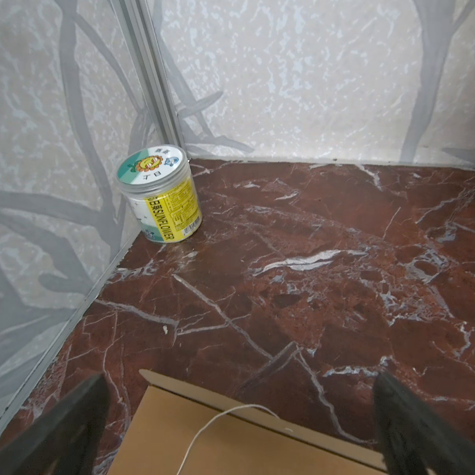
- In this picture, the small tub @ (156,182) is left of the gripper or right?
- left
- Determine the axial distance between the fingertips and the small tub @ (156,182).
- about 21.3 cm
